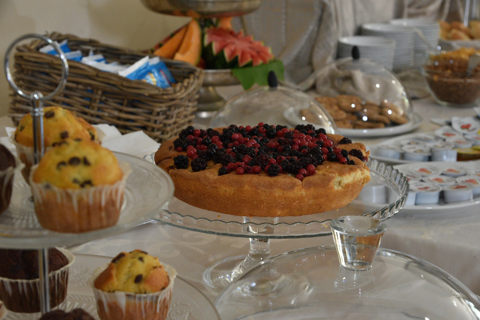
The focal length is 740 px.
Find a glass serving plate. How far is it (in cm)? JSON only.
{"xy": [276, 224], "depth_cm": 86.1}
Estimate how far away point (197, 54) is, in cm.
163.7
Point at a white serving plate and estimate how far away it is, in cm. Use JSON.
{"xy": [361, 131], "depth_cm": 148.9}
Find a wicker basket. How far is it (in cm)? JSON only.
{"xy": [108, 89], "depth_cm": 125.5}
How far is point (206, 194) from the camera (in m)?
0.932
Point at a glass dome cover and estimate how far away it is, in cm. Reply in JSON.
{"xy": [273, 109], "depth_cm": 134.5}
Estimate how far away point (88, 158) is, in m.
0.694
